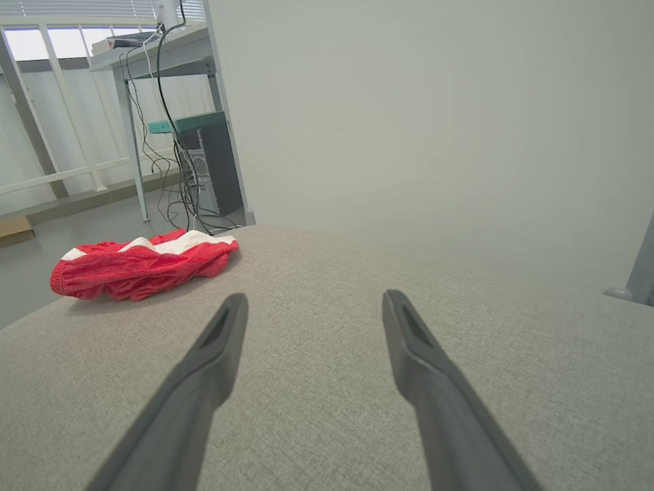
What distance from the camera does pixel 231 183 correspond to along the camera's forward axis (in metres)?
1.91

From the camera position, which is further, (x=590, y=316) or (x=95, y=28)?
(x=95, y=28)

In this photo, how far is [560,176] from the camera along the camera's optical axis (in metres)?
0.54

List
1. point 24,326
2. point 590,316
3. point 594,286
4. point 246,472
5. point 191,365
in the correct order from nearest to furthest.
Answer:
point 191,365, point 246,472, point 590,316, point 24,326, point 594,286

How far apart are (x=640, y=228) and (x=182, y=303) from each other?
0.64 m

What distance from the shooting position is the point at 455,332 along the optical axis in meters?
0.27

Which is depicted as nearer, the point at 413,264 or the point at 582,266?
the point at 413,264

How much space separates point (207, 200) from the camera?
177.1cm

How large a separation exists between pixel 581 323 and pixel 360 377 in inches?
7.33

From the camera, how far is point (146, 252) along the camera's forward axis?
0.34 meters

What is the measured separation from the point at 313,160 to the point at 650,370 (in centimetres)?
74.5

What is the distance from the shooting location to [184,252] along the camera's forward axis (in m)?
0.38

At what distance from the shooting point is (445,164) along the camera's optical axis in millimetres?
650

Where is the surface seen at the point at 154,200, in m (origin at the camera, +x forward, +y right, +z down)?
(2.293, -1.191, -0.309)

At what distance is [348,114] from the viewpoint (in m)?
0.74

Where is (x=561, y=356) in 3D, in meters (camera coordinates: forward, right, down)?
(0.234, 0.164, 0.078)

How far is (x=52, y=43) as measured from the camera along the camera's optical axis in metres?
1.99

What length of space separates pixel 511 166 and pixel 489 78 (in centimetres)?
14.3

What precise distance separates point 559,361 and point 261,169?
2.920 feet

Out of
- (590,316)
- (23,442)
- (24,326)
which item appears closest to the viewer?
(23,442)

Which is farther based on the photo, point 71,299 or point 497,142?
point 497,142

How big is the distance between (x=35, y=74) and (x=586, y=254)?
279.6 centimetres

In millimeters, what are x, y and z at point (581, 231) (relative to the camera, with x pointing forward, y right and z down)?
(548, 403, -22)
